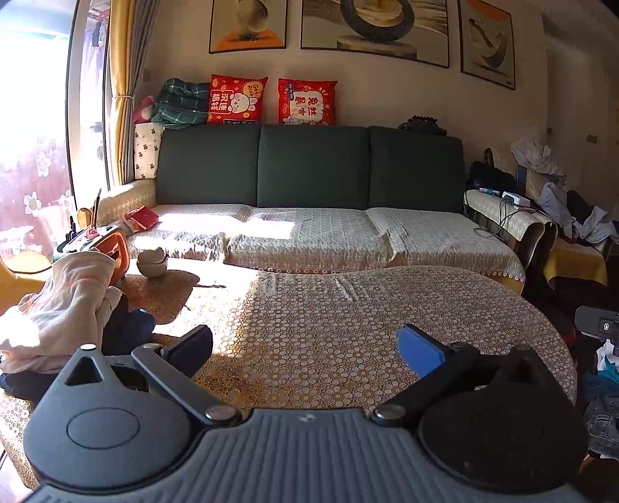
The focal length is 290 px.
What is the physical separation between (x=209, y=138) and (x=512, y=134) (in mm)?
2106

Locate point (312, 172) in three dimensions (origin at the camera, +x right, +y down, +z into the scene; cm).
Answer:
(3.5, -47.6, 156.4)

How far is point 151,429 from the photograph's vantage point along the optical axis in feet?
0.16

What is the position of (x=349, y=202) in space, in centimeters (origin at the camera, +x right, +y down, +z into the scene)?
(24.3, -31.4, 160.8)

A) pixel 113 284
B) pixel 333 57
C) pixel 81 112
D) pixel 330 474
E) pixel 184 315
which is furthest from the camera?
pixel 333 57

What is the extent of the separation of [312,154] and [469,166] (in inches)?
42.82

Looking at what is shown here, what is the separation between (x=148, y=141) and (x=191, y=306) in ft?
4.49

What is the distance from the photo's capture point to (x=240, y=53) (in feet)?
4.79

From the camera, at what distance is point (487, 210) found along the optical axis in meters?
1.34

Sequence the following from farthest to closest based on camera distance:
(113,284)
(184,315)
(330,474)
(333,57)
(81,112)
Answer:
(333,57)
(81,112)
(113,284)
(184,315)
(330,474)

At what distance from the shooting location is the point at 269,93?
1573 millimetres

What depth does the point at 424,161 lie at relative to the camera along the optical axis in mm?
1554

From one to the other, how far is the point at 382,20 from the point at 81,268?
6.613 feet

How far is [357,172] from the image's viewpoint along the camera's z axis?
5.159 feet

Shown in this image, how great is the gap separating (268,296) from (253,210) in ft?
3.05

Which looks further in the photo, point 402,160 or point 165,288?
point 402,160

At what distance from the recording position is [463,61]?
4.669 ft

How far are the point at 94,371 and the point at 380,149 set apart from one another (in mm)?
1693

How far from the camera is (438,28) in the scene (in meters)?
1.33

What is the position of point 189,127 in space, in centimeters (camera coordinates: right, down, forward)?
(-71.4, -79.6, 154.3)

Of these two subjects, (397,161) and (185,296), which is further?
(397,161)

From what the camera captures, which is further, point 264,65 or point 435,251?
point 264,65

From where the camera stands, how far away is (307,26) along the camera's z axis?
4.538 ft
